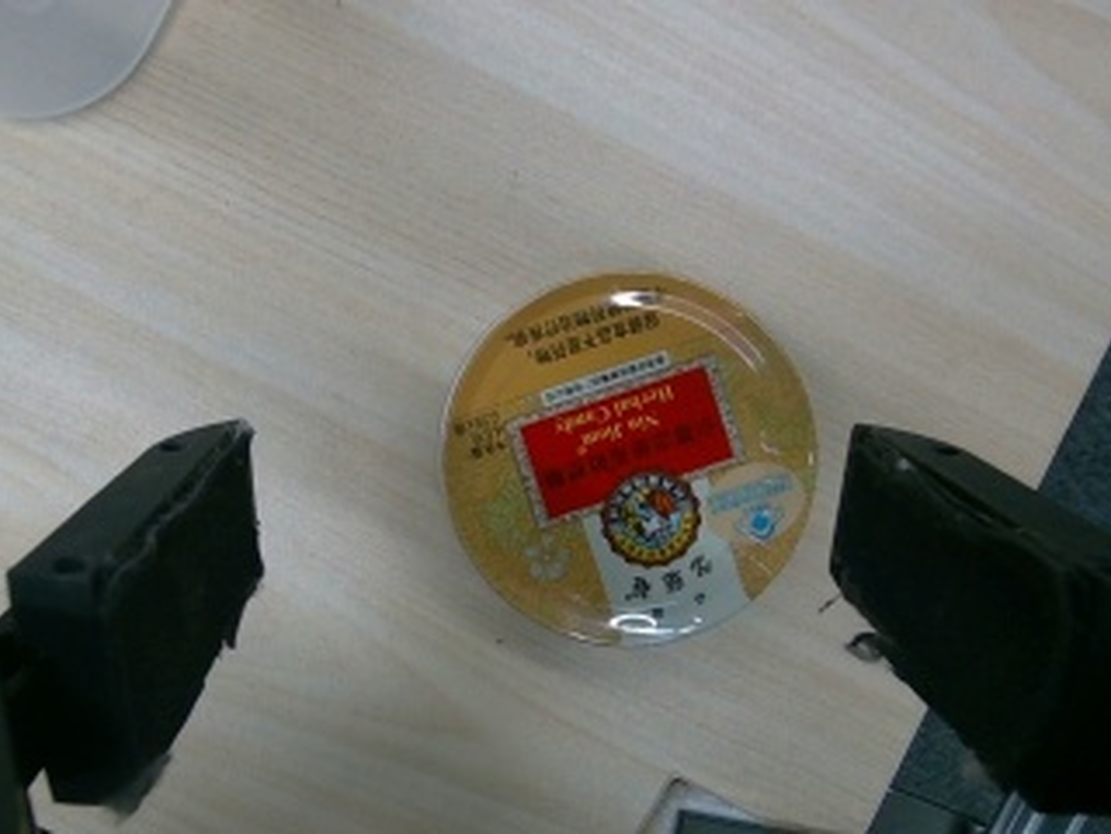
Query: For a two-finger grasp, how wide is the round golden candy tin located at (x=630, y=432) in cm? Reply in plain English.
Result: The true width of the round golden candy tin located at (x=630, y=432) is 7.0 centimetres.
Query: Depth reading at the round golden candy tin located at (x=630, y=432) in cm? Reply in plain English.
Result: The round golden candy tin located at (x=630, y=432) lies at roughly 14.1 centimetres from the camera.
